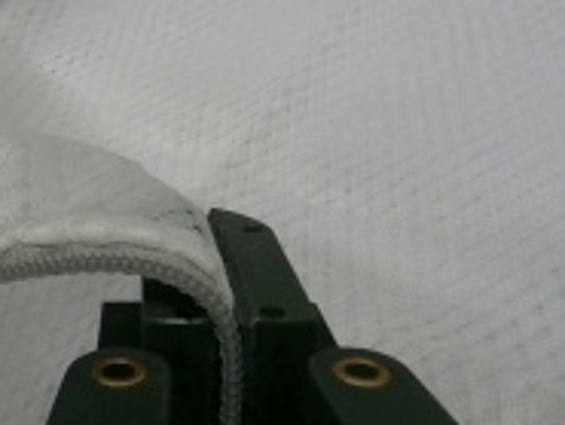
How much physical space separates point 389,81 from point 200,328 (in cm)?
17.4

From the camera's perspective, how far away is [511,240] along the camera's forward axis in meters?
0.194

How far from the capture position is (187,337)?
0.080 m

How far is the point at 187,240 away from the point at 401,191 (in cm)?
12.7

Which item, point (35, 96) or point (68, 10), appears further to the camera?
point (68, 10)

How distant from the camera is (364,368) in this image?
7.5 centimetres

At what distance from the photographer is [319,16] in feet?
0.862

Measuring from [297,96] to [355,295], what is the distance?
0.082 meters

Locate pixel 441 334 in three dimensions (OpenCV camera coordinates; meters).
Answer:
(0.038, 0.030, 0.175)

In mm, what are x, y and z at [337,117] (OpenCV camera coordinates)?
(17, -31, 227)

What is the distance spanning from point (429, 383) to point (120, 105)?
137 mm

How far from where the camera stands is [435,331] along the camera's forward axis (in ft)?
0.574

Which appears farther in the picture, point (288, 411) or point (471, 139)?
point (471, 139)

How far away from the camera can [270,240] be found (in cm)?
10.1

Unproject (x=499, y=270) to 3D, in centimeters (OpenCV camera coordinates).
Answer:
(5.5, 1.5, 18.7)

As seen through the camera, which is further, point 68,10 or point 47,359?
point 68,10

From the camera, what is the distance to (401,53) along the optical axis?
0.247 meters

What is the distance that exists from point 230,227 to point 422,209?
10.7 centimetres

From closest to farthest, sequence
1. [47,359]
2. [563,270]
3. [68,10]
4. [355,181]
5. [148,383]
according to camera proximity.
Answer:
1. [148,383]
2. [47,359]
3. [563,270]
4. [355,181]
5. [68,10]

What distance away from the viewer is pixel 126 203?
89mm

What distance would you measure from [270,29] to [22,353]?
0.155 metres

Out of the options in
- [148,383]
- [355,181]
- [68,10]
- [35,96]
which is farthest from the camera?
[68,10]

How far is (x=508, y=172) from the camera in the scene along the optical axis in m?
0.210
